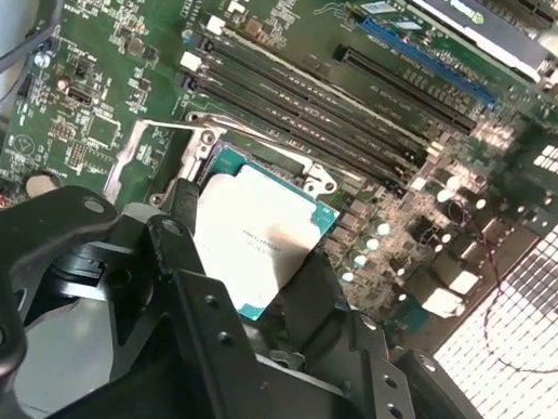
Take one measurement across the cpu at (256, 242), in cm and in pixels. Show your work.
True span ≈ 4.2 cm
Edges: (197, 207), (298, 268)
Span in pixels = √((298 - 197)² + (268 - 207)²) = 118 px
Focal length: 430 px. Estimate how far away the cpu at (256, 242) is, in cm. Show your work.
Depth = focal length × true span / span in pixels = 430 × 4.2 / 118 = 15.3 cm
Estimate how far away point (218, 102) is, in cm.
24.8
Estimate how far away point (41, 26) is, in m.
0.210
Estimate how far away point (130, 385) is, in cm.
7.0
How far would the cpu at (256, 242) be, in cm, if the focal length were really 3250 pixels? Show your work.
Depth = focal length × true span / span in pixels = 3250 × 4.2 / 118 = 115.7 cm
